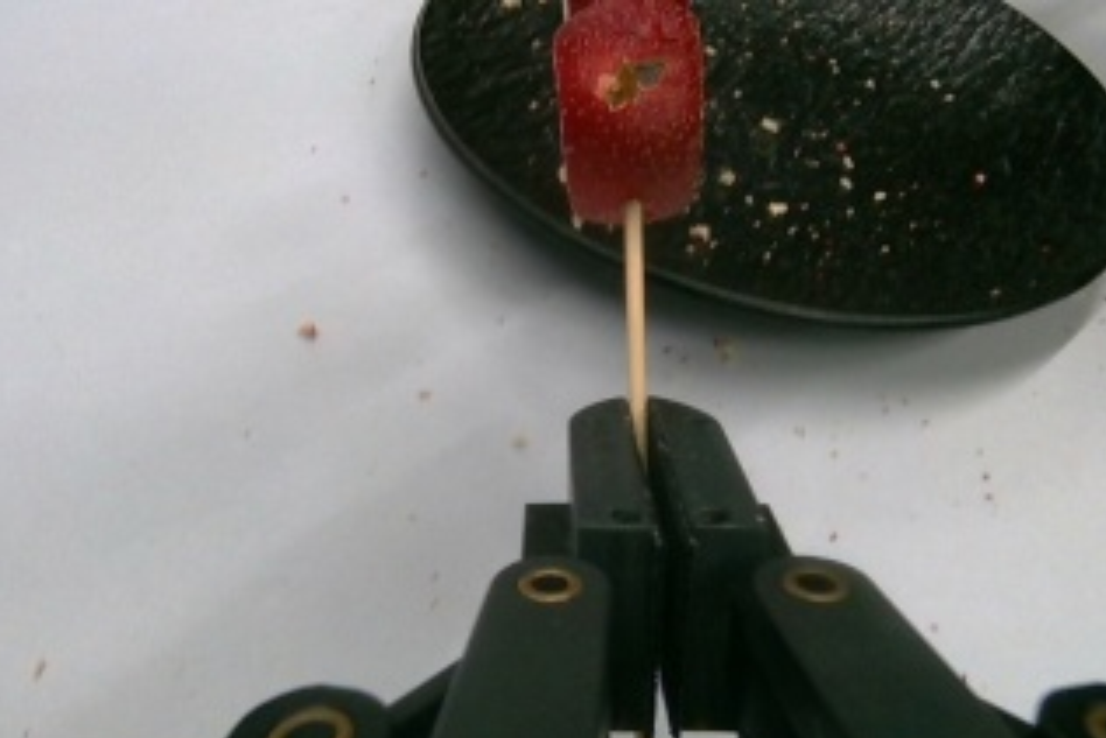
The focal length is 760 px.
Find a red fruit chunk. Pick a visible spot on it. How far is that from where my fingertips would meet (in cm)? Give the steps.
Where the fingertips would meet: pixel (625, 470), depth: about 11.4 cm
Red fruit chunk: pixel (628, 47), depth: about 8.3 cm
Ahead = object depth - fingertip depth = 8.3 - 11.4 = -3.1 cm
Right of the fingertips: about -0.2 cm
Down from the fingertips: about -4.8 cm
Total distance = sqrt(ahead^2 + right^2 + down^2) = sqrt((-3.1)^2 + (-0.2)^2 + (-4.8)^2) = 5.7 cm
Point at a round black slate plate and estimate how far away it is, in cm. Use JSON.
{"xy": [922, 190], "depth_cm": 21.1}
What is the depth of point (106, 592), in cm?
13.5
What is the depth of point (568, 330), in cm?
18.2
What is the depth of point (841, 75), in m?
0.247
